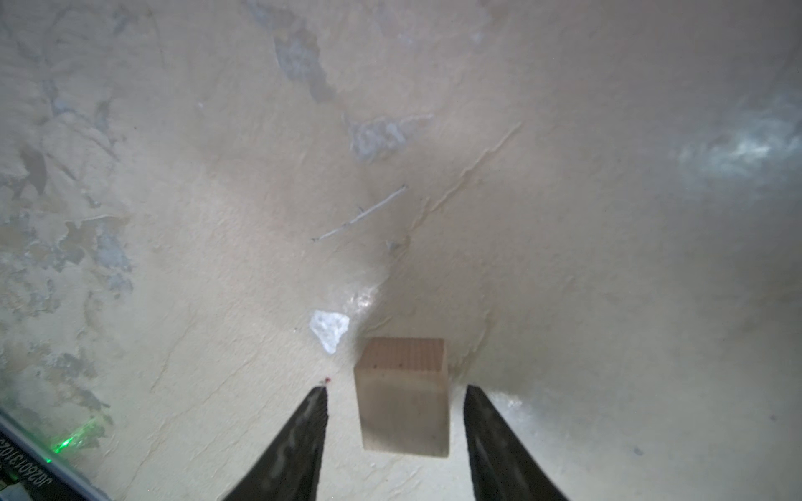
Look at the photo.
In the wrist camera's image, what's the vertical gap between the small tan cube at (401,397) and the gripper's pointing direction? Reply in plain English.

Go 4 millimeters up.

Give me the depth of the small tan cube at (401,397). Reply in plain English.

About 93 millimeters from the camera.

